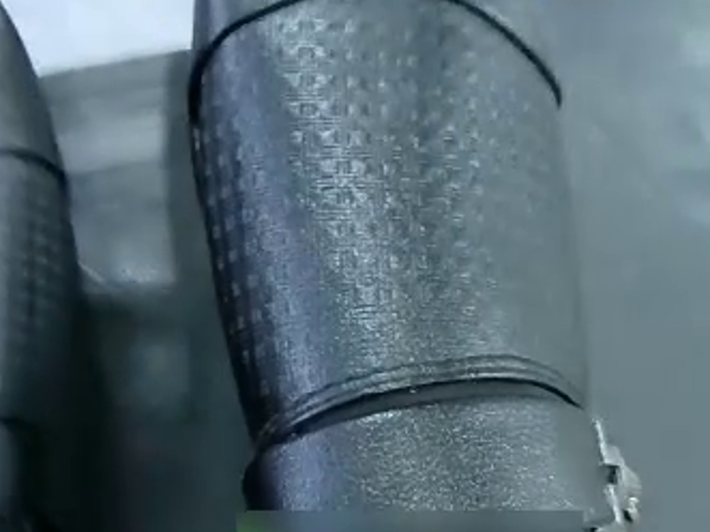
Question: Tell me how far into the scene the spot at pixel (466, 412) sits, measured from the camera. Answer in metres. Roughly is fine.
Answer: Estimated at 0.12 metres.

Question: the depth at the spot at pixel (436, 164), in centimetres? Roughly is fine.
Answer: It's 14 centimetres away.

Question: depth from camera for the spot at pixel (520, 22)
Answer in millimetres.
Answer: Around 159 millimetres.

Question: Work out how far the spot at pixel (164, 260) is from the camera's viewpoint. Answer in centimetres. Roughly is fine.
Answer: Maybe 25 centimetres.

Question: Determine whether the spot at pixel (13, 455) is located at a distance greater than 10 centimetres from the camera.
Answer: yes

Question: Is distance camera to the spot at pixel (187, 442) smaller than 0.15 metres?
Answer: no

